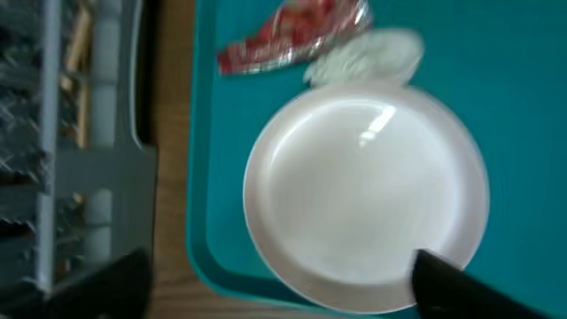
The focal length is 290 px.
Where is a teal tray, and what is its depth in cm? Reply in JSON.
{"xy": [493, 70], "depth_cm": 22.7}
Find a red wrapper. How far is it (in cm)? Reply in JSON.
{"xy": [312, 25], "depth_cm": 22.9}
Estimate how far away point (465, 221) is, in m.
0.230
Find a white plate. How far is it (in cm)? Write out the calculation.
Position in the image: (367, 180)
Endpoints: (245, 206), (487, 191)
Size in pixels = √((487 − 245)² + (206 − 191)²) = 242 px
Real size ≈ 19.9 cm
Depth = focal length × real size / size in pixels = 290 × 19.9 / 242 = 23.8 cm
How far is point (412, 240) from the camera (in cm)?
23.9
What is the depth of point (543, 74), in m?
0.220
